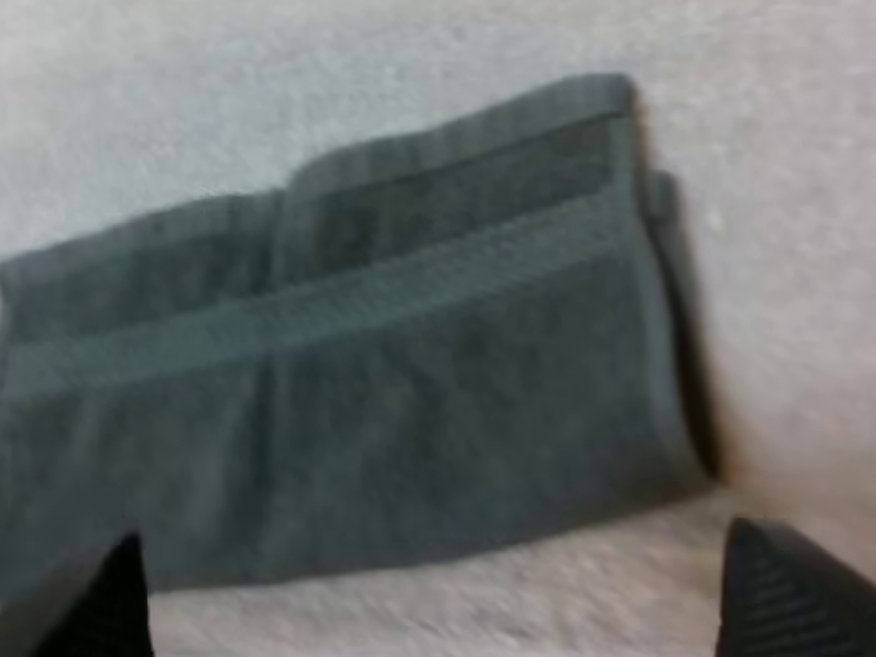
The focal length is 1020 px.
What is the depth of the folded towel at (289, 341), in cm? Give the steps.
True size ≈ 15.3 cm
Edges: (250, 196), (352, 571)
Apparent size = √((352 − 250)² + (571 − 196)²) = 389 px
Distance = focal length × true size ÷ apparent size = 1020 × 15.3 ÷ 389 = 40.1 cm
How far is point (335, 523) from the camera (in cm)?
35.7
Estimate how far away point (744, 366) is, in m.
0.312
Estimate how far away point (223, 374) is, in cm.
39.4
